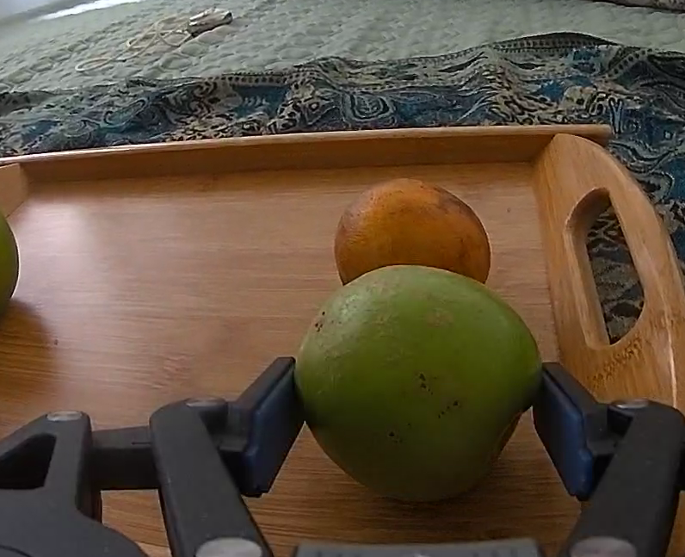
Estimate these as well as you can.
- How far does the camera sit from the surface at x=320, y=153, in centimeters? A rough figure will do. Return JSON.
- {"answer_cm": 33}
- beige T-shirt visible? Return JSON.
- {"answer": false}
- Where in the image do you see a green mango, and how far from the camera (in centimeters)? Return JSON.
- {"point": [418, 377], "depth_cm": 12}
